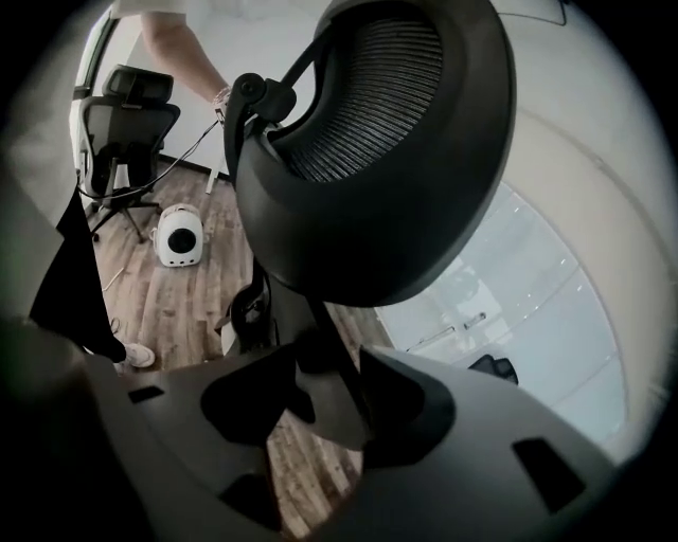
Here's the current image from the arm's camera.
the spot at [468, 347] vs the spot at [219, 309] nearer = spot at [219, 309]
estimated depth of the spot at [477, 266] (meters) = 1.44
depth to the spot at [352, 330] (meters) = 1.70
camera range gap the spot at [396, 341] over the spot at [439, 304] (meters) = 0.26
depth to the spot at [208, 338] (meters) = 0.78
